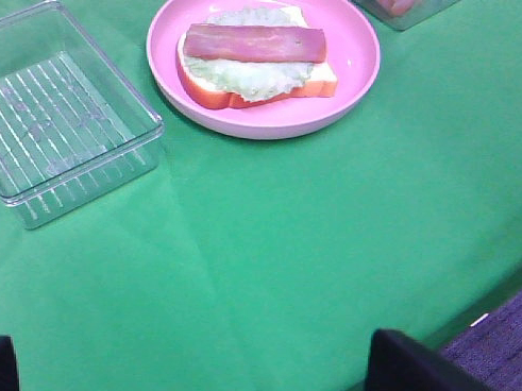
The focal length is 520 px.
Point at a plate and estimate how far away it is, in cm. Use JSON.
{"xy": [354, 55], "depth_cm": 49.4}
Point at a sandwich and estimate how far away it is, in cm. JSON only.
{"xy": [248, 57], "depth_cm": 46.9}
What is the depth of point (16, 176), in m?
0.436
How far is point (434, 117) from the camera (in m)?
0.472
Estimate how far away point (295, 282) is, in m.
0.387
